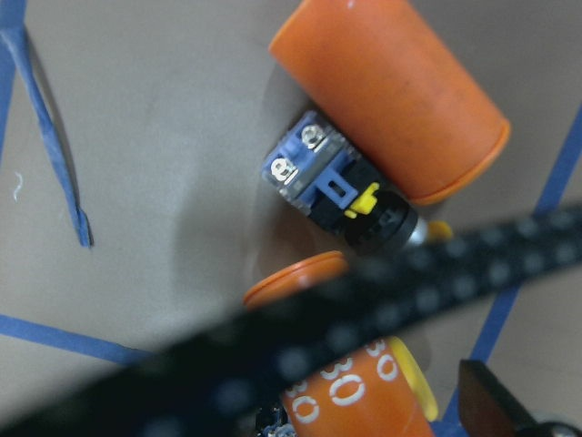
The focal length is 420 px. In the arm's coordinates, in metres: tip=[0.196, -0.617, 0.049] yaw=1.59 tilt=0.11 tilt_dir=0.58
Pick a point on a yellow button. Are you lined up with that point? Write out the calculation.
Yellow button: at (365, 201)
Spot straight below the gripper: (326, 371)
Offset right in the picture ≈ 0.014 m
Offset up in the picture ≈ 0.065 m
Picture right, in the arm's axes = (cos(yaw), sin(yaw)) = (cos(1.59), sin(1.59)) = (-0.019, 1.000)
Picture up, in the arm's axes = (-sin(yaw), cos(yaw)) = (-1.000, -0.019)
Move = offset right × picture right + offset up × picture up = 0.014 × (-0.019, 1.000) + 0.065 × (-1.000, -0.019) = (-0.065, 0.013) m
New position = tip + move = (0.196, -0.617) + (-0.065, 0.013) = (0.131, -0.604) m
Length of the move = √((-0.065)² + 0.013²) = 0.066 m
Lined up (within 0.02 m)? 0.066 ≥ 0.02, so no
